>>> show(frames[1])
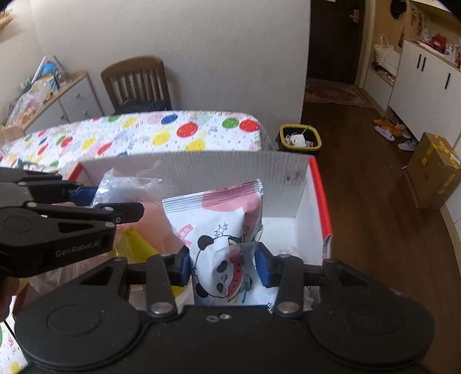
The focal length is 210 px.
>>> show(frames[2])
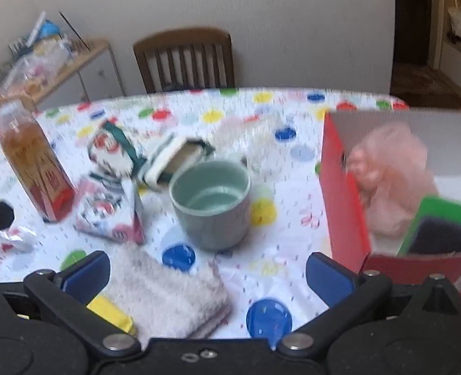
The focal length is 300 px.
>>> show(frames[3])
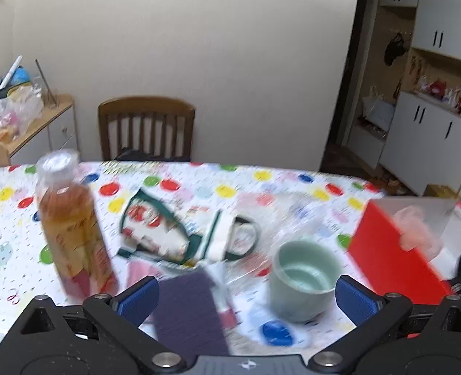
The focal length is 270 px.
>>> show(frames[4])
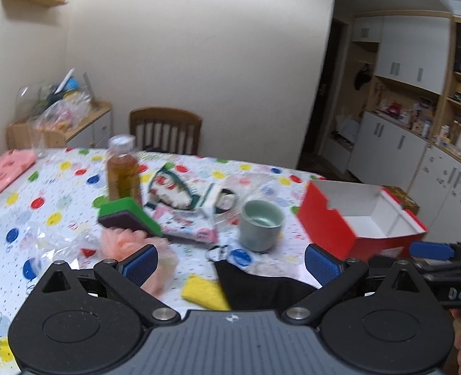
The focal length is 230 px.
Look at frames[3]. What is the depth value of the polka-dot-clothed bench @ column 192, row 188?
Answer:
In camera coordinates, the polka-dot-clothed bench @ column 192, row 188 has a depth of 55.7cm.
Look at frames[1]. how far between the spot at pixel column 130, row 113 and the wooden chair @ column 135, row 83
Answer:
As the crow flies, the spot at pixel column 130, row 113 to the wooden chair @ column 135, row 83 is 21.8cm.
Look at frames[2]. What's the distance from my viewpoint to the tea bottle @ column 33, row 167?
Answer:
The tea bottle @ column 33, row 167 is at a depth of 34.6cm.
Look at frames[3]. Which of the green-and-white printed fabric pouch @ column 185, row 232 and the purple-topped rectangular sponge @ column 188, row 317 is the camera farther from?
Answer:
Looking at the green-and-white printed fabric pouch @ column 185, row 232 and the purple-topped rectangular sponge @ column 188, row 317, the one further back is the green-and-white printed fabric pouch.
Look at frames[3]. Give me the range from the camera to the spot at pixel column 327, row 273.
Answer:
The z-distance from the camera to the spot at pixel column 327, row 273 is 32.1cm.
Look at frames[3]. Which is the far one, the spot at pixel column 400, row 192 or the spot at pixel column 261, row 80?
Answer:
Comparing how far the spot at pixel column 400, row 192 and the spot at pixel column 261, row 80 are from the camera, the farther is the spot at pixel column 400, row 192.
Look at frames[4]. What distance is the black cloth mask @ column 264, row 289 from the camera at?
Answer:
Looking through the camera, the black cloth mask @ column 264, row 289 is about 29.7cm away.
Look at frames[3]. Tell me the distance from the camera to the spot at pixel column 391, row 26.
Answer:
The spot at pixel column 391, row 26 lies at roughly 234.2cm from the camera.
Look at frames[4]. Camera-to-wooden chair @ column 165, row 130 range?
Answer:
The depth of the wooden chair @ column 165, row 130 is 133.9cm.
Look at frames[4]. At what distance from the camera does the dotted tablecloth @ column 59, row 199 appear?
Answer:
From where the picture was taken, the dotted tablecloth @ column 59, row 199 is about 45.6cm away.
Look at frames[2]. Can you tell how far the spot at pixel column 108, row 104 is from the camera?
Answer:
The spot at pixel column 108, row 104 has a depth from the camera of 70.0cm.
